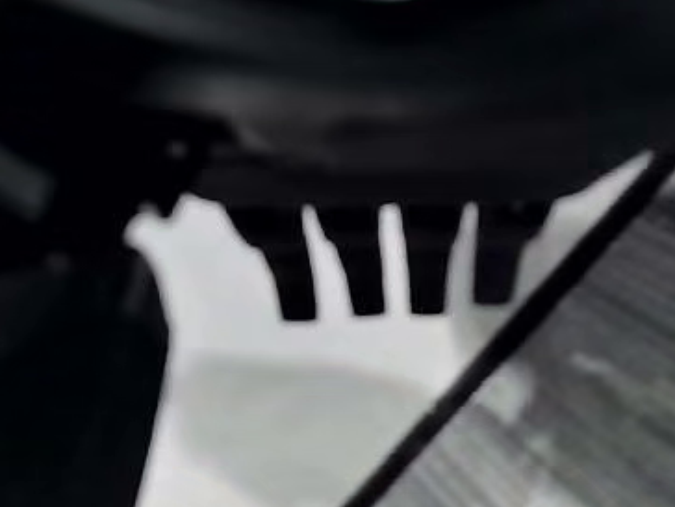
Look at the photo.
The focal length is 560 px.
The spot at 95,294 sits 7 centimetres from the camera.
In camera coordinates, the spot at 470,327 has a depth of 68 centimetres.
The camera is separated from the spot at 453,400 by 73 centimetres.
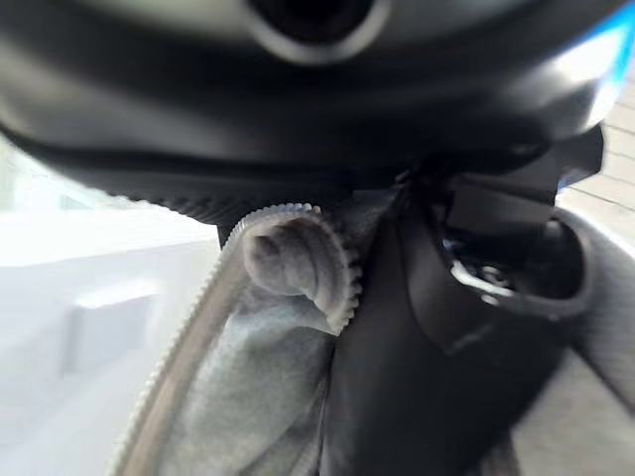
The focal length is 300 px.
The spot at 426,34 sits 5 centimetres from the camera.
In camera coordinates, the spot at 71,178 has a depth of 6 centimetres.
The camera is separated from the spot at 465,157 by 6 centimetres.
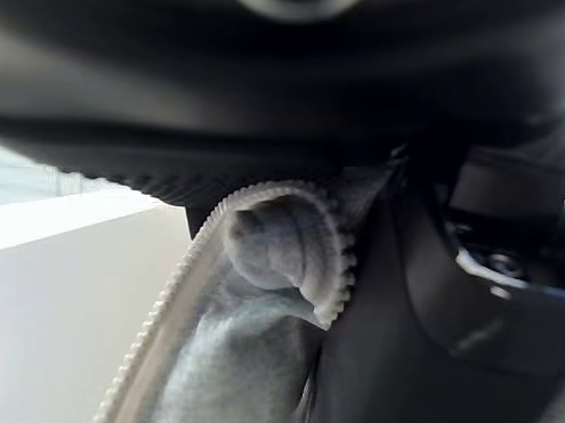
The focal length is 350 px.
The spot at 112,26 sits 5 centimetres from the camera.
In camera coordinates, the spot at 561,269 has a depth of 6 centimetres.
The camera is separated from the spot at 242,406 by 8 centimetres.
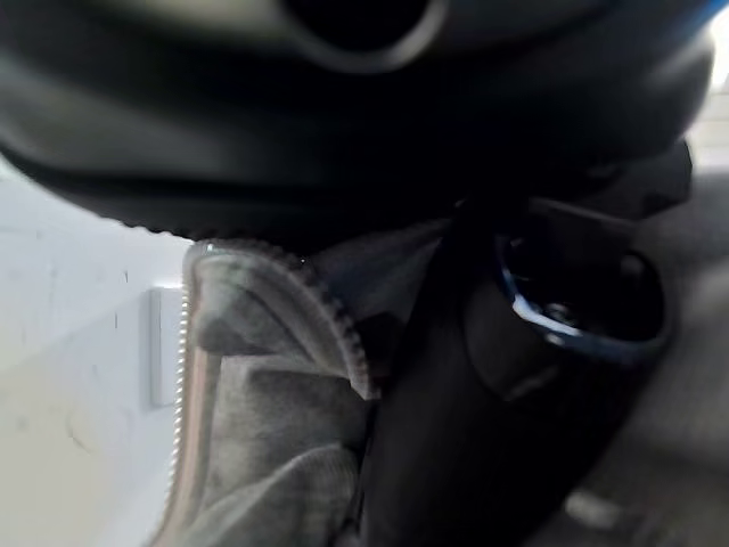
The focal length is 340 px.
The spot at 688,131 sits 7 centimetres from the camera.
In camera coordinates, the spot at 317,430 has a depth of 8 centimetres.
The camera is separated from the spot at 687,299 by 6 centimetres.
